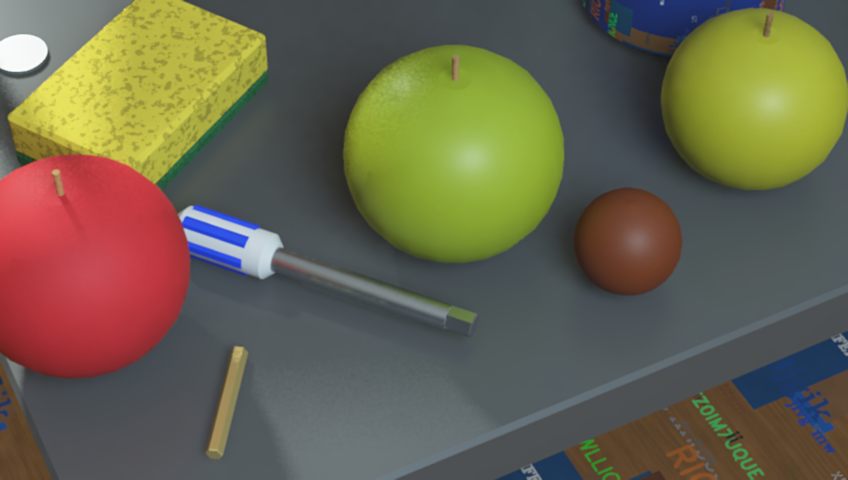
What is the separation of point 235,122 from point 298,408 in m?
0.15

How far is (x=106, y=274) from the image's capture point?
0.58 meters

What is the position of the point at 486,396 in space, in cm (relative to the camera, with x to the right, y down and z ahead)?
(2.2, 5.6, 62.8)

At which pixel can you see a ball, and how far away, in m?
(627,241), 0.632 m

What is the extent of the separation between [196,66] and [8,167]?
0.278 feet

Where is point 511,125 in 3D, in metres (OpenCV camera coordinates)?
(0.031, -0.040, 0.623)

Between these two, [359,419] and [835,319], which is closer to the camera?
[359,419]

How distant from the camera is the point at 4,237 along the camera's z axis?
58.7 cm

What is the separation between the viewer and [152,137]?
679 mm

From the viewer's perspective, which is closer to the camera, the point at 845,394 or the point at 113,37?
the point at 113,37

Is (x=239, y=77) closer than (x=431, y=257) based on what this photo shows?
No

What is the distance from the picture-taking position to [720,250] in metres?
0.68

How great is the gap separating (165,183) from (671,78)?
201mm

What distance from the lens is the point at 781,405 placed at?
1497 millimetres

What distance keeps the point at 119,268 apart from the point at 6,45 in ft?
0.66

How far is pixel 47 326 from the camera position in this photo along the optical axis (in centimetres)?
58.6

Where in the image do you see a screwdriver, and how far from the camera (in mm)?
(270, 257), 653 mm

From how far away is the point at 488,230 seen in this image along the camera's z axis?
631 mm

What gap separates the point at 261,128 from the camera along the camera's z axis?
28.34 inches
